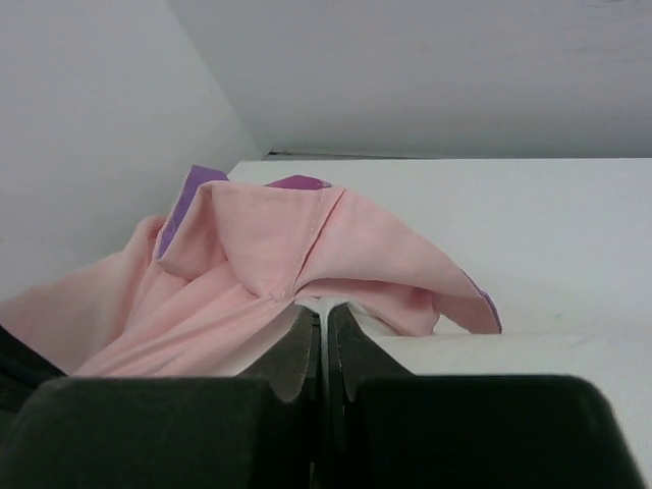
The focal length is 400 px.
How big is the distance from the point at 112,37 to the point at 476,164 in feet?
1.79

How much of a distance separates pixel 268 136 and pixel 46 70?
1.097 feet

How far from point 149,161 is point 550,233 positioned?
58.7 centimetres

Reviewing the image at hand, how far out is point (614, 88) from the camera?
1.207 ft

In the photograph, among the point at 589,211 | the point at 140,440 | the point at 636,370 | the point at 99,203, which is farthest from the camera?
the point at 99,203

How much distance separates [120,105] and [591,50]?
23.94 inches

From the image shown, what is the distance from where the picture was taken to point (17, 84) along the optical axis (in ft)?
1.66

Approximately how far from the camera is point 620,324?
26.9 cm

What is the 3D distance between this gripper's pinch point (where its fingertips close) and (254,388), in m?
0.12

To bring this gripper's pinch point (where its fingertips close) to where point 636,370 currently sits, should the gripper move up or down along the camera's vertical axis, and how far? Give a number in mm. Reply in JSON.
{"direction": "down", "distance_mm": 54}

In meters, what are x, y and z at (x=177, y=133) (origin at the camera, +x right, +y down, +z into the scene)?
(-0.261, -0.193, 0.679)

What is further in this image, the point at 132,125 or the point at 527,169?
the point at 132,125

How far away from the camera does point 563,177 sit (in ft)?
1.24

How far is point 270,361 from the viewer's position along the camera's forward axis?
0.09m

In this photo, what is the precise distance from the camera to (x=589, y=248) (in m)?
0.32

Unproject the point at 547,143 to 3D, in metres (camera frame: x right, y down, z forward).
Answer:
(0.240, -0.115, 0.440)

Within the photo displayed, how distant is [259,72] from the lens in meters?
0.62

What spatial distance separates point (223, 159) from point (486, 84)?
1.605 feet

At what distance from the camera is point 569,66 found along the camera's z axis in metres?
0.38

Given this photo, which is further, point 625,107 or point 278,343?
point 625,107

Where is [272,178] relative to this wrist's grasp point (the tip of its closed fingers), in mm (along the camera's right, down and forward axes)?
(-87, -127, 459)

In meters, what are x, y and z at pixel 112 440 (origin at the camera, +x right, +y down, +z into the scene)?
(-0.017, 0.015, 0.031)

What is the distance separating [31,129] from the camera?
524 millimetres

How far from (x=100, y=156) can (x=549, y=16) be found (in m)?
0.59

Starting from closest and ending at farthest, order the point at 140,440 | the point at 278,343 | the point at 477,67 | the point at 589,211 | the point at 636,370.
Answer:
the point at 140,440
the point at 278,343
the point at 636,370
the point at 589,211
the point at 477,67

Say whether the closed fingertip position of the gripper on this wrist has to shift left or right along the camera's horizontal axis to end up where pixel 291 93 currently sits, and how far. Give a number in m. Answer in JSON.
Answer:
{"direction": "left", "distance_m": 0.058}
